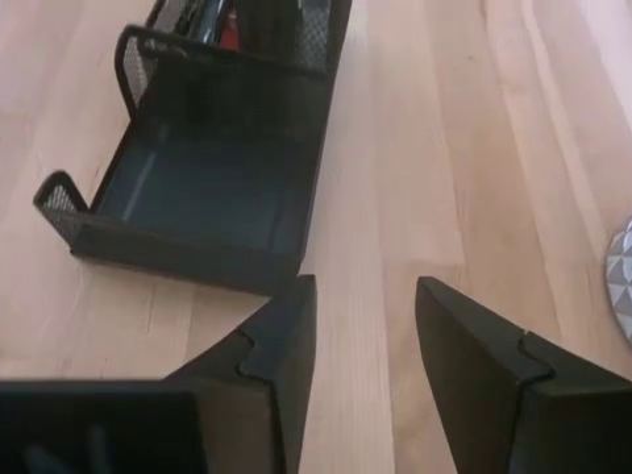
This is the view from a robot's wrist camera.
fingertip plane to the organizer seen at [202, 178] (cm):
13
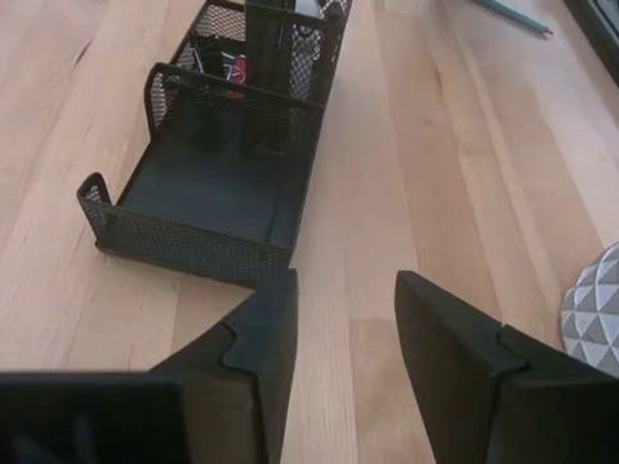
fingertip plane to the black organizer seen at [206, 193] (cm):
15
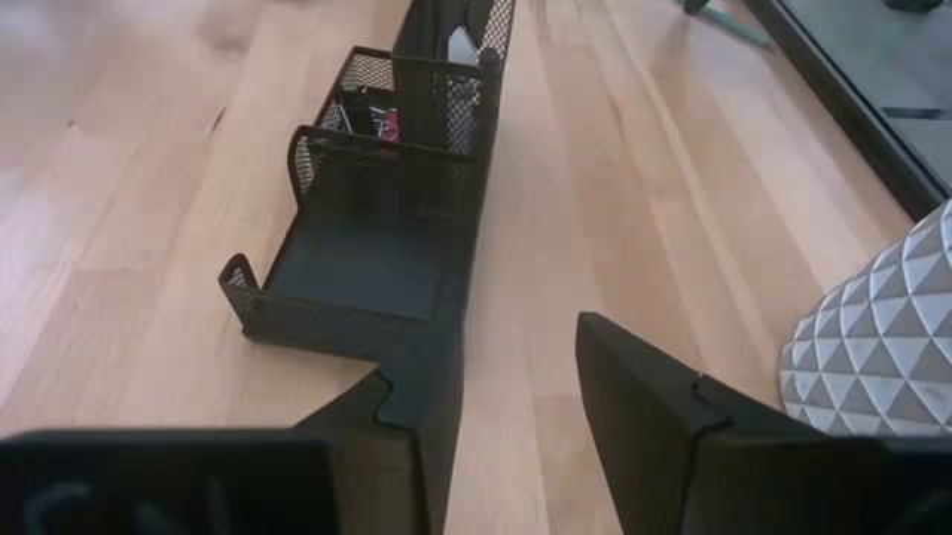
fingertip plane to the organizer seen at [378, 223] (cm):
17
